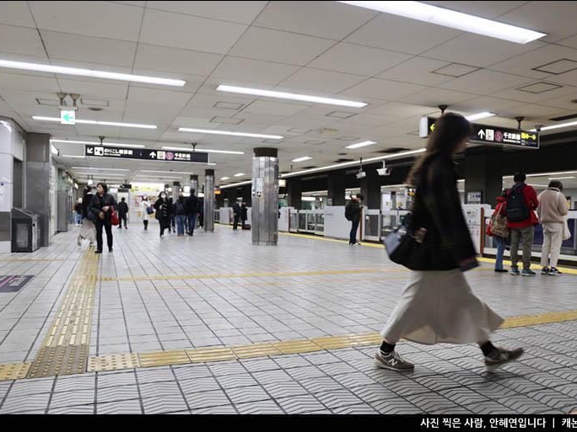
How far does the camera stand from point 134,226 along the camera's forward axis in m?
28.2

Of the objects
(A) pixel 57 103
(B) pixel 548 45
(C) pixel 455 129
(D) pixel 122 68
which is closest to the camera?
(C) pixel 455 129

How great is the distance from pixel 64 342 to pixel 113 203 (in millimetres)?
7686

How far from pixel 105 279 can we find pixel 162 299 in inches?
75.5

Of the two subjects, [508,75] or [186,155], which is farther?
[186,155]

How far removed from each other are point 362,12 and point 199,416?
14.8 ft

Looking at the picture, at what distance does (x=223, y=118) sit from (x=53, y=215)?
9.96 m

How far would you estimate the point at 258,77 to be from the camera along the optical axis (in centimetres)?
731

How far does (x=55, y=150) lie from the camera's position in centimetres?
1667

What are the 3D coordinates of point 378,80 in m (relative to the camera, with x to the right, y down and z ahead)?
(1.57, -2.37, 7.43)

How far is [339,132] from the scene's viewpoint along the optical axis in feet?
40.5

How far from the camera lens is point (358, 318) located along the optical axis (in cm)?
448

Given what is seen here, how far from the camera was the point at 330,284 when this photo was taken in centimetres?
664

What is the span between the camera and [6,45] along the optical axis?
5.94 meters

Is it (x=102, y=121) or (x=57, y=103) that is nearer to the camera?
(x=57, y=103)

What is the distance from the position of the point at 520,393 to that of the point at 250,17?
15.1 ft

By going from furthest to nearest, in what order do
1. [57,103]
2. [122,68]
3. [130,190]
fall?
1. [130,190]
2. [57,103]
3. [122,68]

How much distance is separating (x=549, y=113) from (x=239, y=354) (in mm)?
9630

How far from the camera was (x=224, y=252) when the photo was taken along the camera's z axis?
37.4 ft

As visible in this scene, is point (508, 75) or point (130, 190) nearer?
point (508, 75)

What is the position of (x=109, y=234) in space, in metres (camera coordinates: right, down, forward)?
(-4.51, 0.47, 10.80)

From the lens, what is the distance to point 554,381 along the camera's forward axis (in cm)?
280

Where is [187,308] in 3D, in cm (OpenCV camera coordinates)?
(-115, 106, 487)
